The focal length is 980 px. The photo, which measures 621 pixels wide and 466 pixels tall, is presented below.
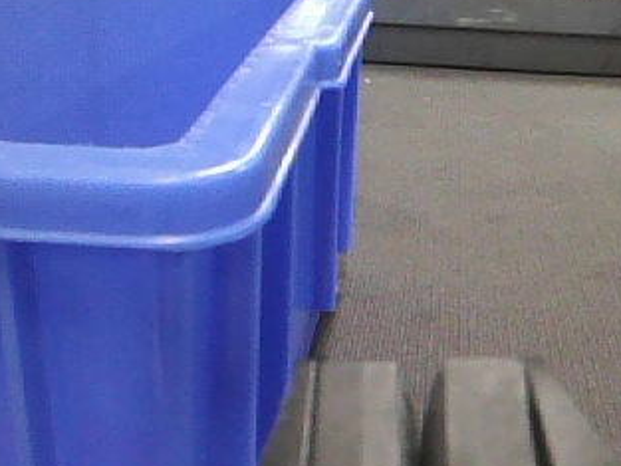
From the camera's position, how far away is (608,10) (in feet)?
3.112

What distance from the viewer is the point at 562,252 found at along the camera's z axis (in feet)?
1.893

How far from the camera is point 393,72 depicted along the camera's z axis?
0.974 m

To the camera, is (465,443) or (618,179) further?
(618,179)

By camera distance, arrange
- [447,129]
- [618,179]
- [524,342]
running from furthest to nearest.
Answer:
[447,129]
[618,179]
[524,342]

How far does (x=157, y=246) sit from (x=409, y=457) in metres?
0.112

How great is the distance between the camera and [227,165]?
0.202m

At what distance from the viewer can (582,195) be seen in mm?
663

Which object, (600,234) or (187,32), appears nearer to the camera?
(187,32)

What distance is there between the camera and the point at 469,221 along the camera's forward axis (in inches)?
24.49

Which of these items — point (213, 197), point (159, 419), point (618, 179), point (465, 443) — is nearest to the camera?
point (465, 443)

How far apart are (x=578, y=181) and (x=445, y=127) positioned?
0.150 metres

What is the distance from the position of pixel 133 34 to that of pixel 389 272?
7.45 inches

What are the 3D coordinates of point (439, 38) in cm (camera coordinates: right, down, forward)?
(13.0, -19.8, 98.6)

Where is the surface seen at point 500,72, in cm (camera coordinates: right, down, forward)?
(19.3, -16.4, 98.3)

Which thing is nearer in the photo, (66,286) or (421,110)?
(66,286)

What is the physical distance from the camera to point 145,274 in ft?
0.695

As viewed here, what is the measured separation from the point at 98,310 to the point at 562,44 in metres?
0.837

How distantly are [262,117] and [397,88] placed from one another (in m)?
0.703

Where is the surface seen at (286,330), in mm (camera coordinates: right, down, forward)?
(-7, 29, 297)

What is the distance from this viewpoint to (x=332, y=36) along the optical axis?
309 millimetres

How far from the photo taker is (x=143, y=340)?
220mm

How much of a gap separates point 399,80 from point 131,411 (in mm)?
755
